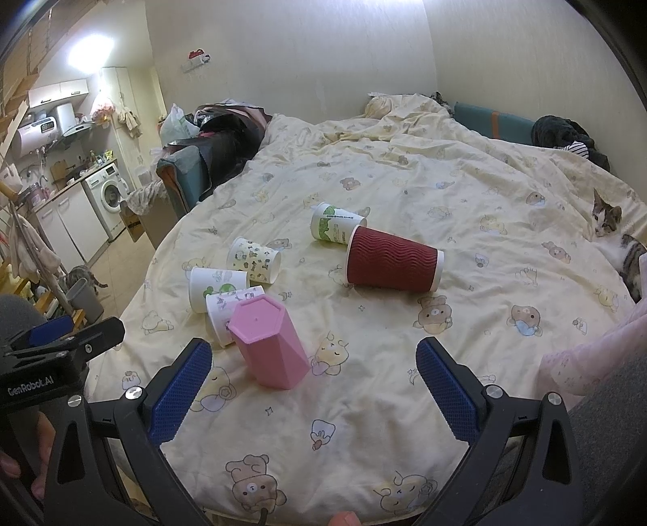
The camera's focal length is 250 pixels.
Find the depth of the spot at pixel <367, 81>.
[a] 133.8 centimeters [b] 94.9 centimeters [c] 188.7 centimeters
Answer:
a
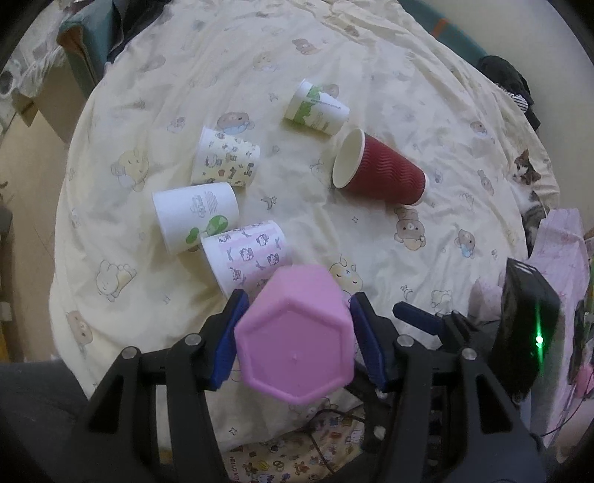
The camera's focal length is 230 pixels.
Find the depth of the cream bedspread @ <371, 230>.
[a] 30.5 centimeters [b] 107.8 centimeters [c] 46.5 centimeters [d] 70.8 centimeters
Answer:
a
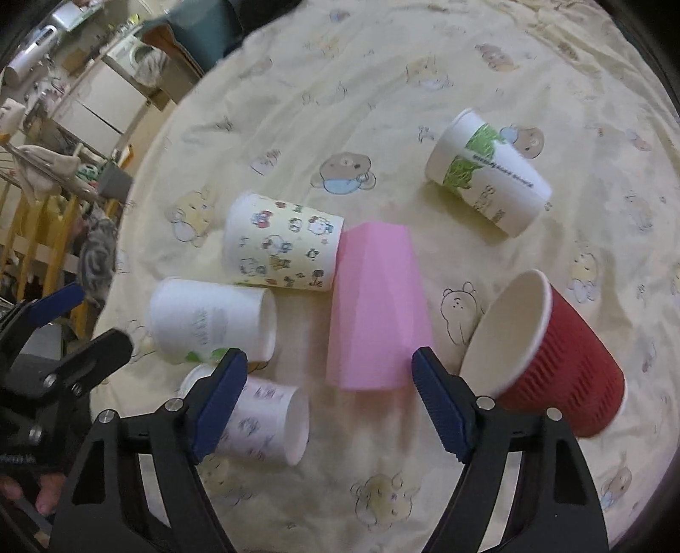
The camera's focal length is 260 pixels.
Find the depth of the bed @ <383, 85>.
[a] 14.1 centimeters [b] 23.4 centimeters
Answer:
b
